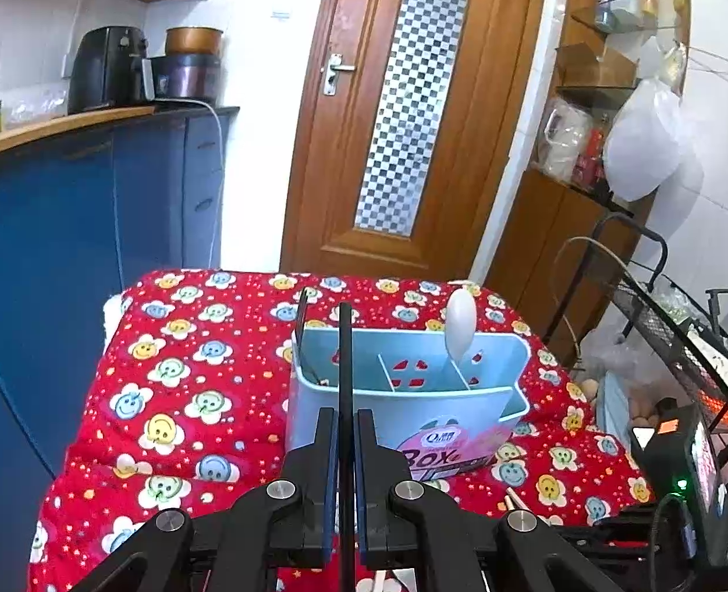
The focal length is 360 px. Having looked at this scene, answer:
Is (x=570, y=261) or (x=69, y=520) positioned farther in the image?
(x=570, y=261)

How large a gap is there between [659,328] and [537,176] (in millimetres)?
920

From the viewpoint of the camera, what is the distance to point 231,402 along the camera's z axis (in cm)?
29.4

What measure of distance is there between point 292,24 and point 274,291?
1.262 metres

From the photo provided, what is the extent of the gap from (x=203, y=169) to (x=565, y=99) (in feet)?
4.453

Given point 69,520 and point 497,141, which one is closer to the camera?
point 69,520

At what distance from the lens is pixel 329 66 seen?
3.887 ft

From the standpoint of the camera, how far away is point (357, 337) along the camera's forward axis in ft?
0.833

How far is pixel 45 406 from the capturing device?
50.0cm

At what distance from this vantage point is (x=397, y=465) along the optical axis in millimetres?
87

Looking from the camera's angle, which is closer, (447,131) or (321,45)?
(321,45)

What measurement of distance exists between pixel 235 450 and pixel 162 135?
36.14 inches

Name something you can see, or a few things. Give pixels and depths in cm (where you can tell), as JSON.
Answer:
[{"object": "red cloth", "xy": [194, 368], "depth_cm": 31.5}, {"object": "white spoon", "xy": [460, 319], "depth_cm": 26.2}, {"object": "thin black chopstick", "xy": [343, 357]}, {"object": "pale blue utensil box", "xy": [404, 387]}, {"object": "blue cabinet", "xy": [37, 254]}, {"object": "wooden door", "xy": [414, 101], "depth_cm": 126.7}]

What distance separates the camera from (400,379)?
283mm

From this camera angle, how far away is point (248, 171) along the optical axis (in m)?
1.413

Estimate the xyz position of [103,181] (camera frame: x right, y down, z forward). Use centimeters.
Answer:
(-57.2, -27.1, 61.7)

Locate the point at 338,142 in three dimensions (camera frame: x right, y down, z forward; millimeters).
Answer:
(-94, -614, 1342)

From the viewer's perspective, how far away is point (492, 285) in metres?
1.412
